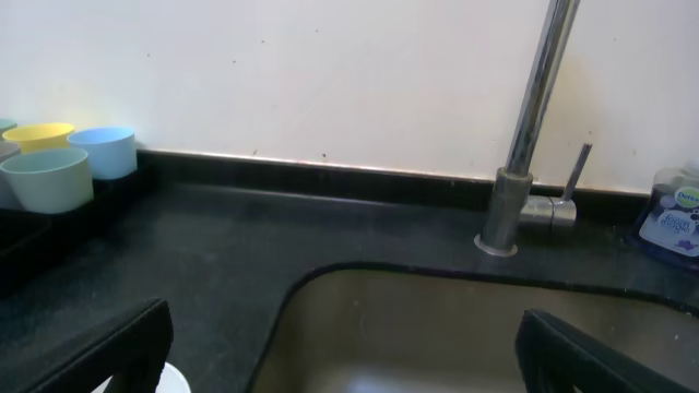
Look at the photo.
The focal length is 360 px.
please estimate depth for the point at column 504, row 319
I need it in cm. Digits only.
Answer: 32.3
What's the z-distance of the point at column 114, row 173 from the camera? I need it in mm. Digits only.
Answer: 456
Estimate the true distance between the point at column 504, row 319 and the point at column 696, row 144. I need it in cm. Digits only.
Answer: 35.0
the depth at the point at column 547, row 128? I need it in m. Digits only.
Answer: 0.443
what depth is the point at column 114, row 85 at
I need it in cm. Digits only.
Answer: 48.7
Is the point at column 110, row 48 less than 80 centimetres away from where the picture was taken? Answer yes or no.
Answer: yes
